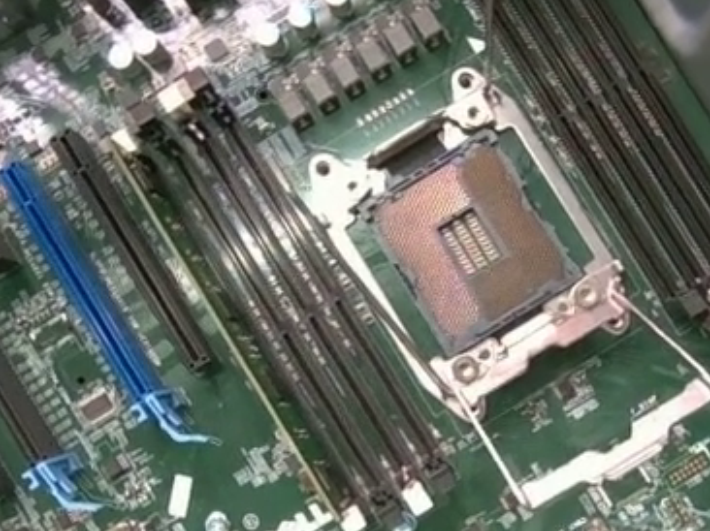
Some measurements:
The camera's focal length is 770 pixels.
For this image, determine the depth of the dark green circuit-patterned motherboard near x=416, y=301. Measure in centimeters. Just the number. 25.3
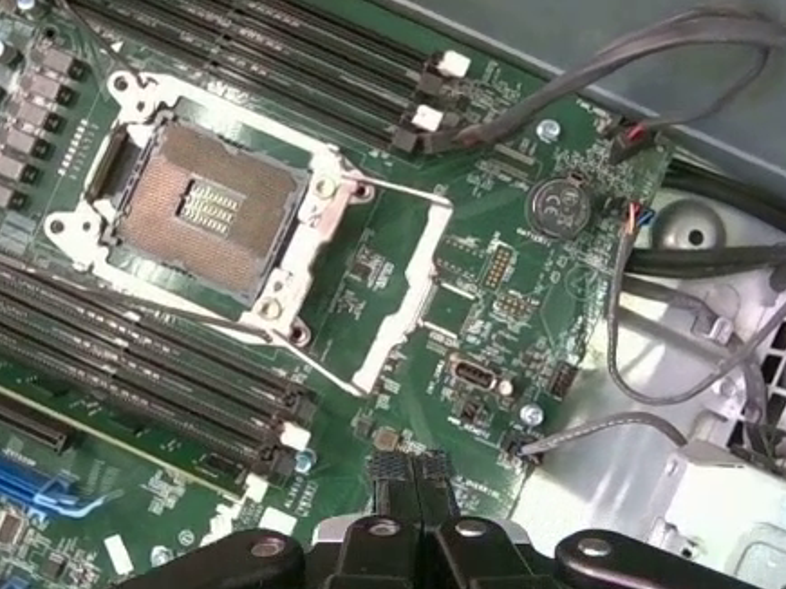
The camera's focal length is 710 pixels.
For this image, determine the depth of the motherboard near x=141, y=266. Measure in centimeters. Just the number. 25.3
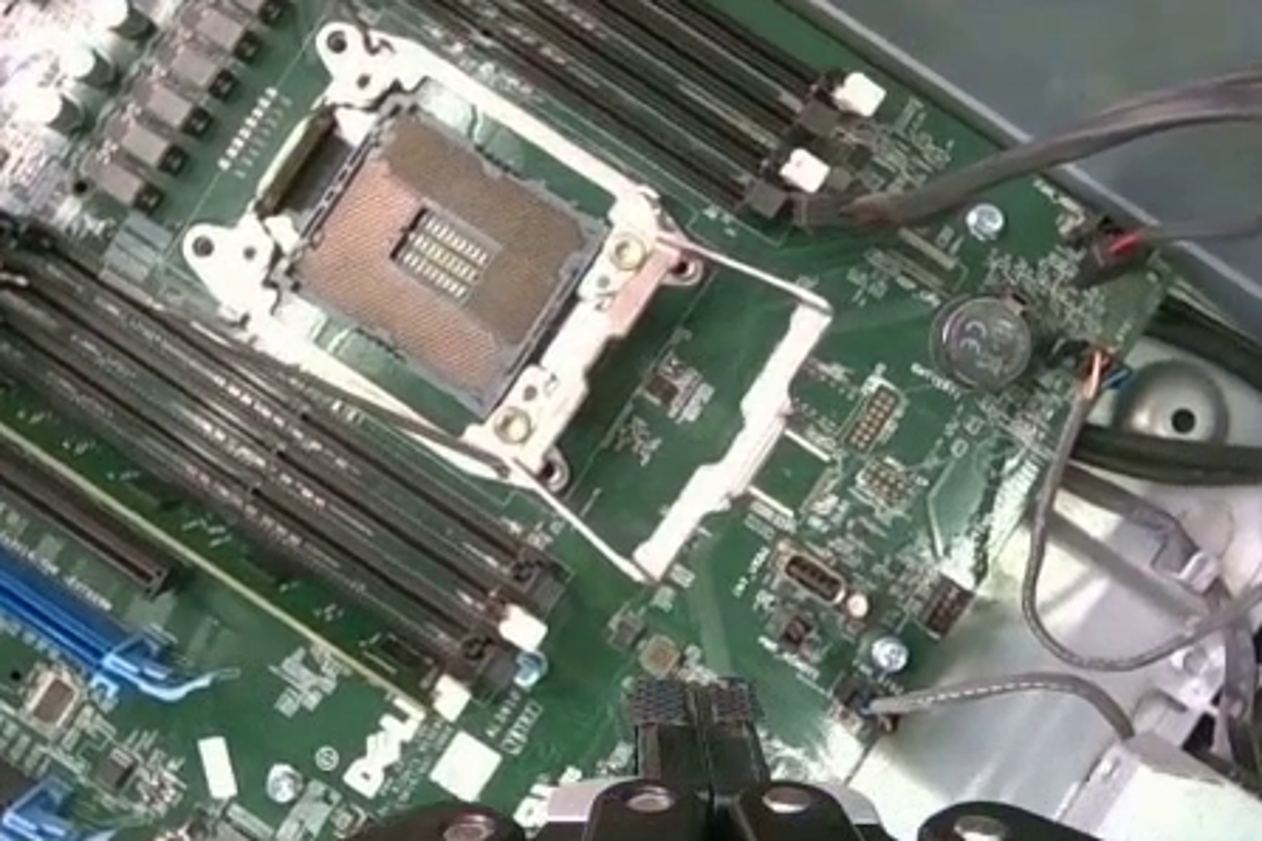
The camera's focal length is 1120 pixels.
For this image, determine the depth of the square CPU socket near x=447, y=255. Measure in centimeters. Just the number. 25.3
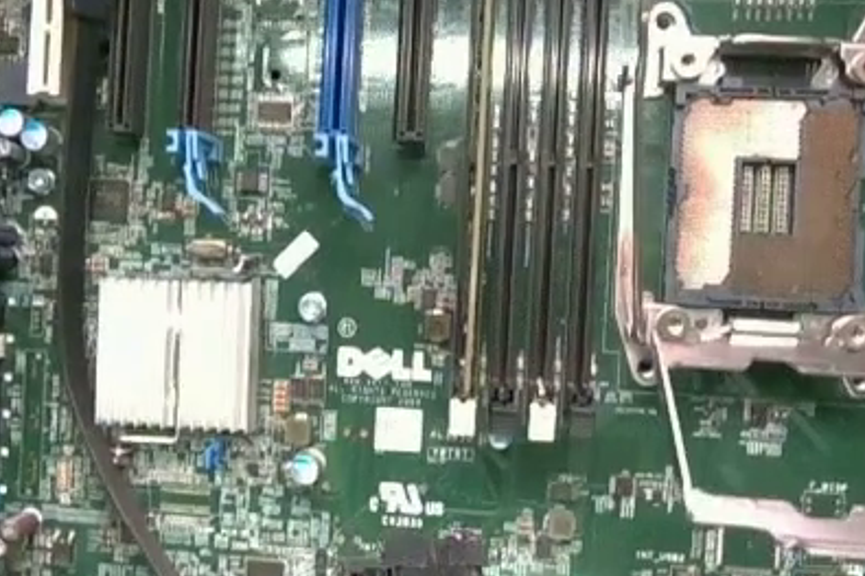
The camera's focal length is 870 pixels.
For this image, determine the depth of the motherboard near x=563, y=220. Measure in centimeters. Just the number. 23.3
